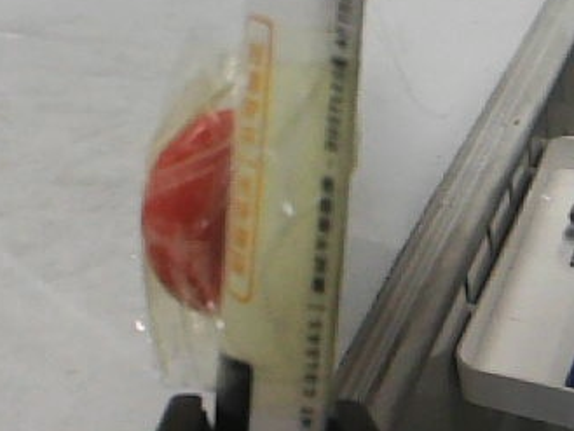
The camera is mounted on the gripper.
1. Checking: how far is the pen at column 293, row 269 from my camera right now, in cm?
10.3 cm.
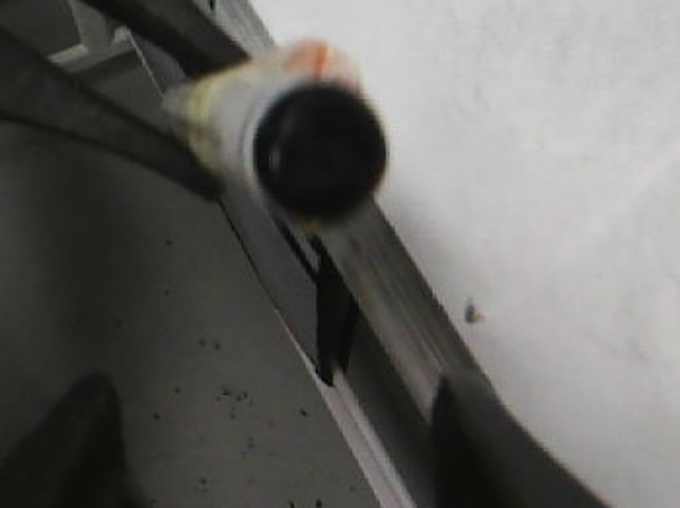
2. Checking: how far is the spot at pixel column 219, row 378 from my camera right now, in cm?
112.6 cm.
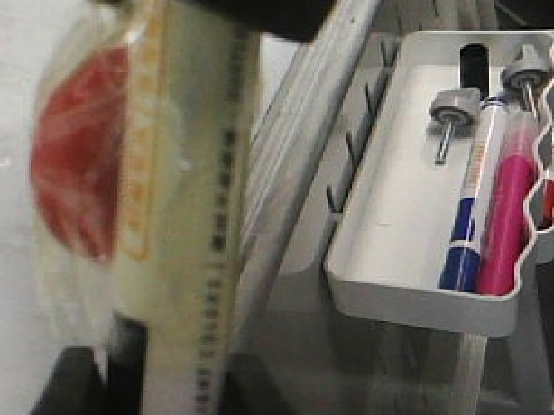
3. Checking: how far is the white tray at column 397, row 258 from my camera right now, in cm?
45.3 cm.
